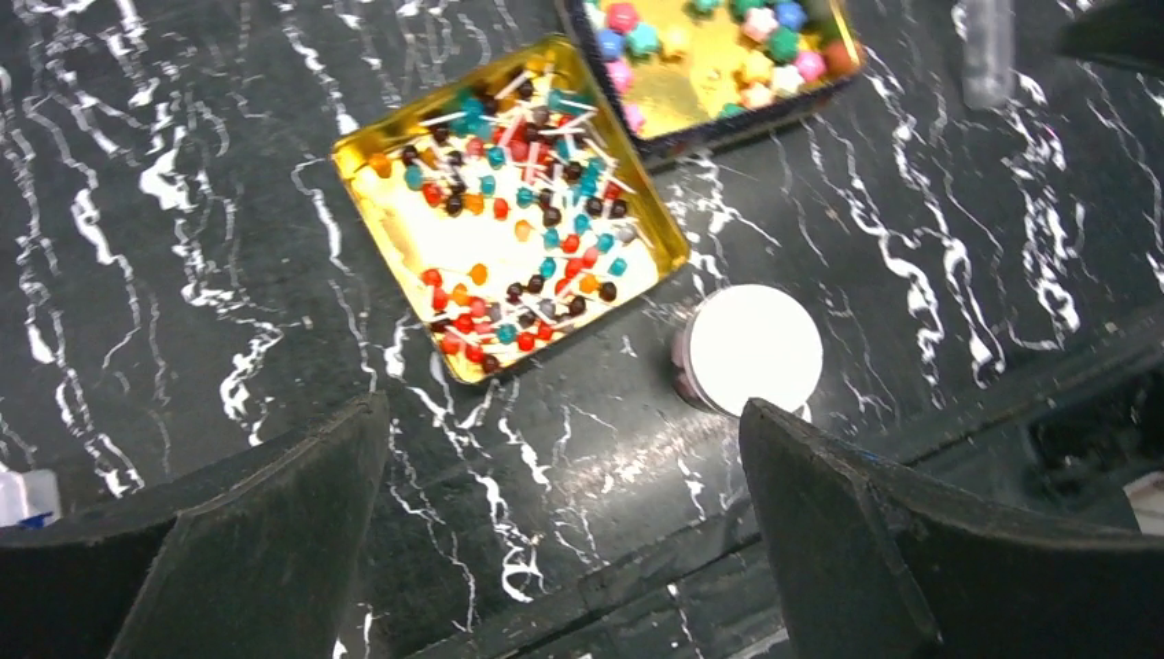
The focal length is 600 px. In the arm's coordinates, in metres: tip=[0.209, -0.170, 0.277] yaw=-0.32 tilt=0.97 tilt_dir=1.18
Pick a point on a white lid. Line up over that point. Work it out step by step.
White lid: pixel (754, 349)
Going straight down, the gripper lands at: (527, 395)
Gap right in the image ≈ 0.134 m
Gap up in the image ≈ 0.029 m
Image right, in the arm's axes = (cos(yaw), sin(yaw)) = (cos(-0.32), sin(-0.32)) = (0.949, -0.315)
Image up, in the arm's axes = (-sin(yaw), cos(yaw)) = (0.315, 0.949)
Move = gap right · image right + gap up · image up = 0.134 · (0.949, -0.315) + 0.029 · (0.315, 0.949) = (0.136, -0.015) m
New position = tip + move = (0.209, -0.170) + (0.136, -0.015) = (0.345, -0.185) m
Distance to move = √(0.136² + (-0.015)²) = 0.137 m
Lined up to begin with (within 0.02 m)? 0.137 ≥ 0.02, so no
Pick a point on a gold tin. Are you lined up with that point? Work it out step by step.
Gold tin: pixel (398, 213)
Going straight down, the gripper lands at: (527, 395)
Gap right in the image ≈ -0.088 m
Gap up in the image ≈ 0.123 m
Image right, in the arm's axes = (cos(yaw), sin(yaw)) = (cos(-0.32), sin(-0.32)) = (0.949, -0.315)
Image up, in the arm's axes = (-sin(yaw), cos(yaw)) = (0.315, 0.949)
Move = gap right · image right + gap up · image up = -0.088 · (0.949, -0.315) + 0.123 · (0.315, 0.949) = (-0.045, 0.144) m
New position = tip + move = (0.209, -0.170) + (-0.045, 0.144) = (0.164, -0.026) m
Distance to move = √((-0.045)² + 0.144²) = 0.151 m
Lined up (within 0.02 m)? 0.151 ≥ 0.02, so no
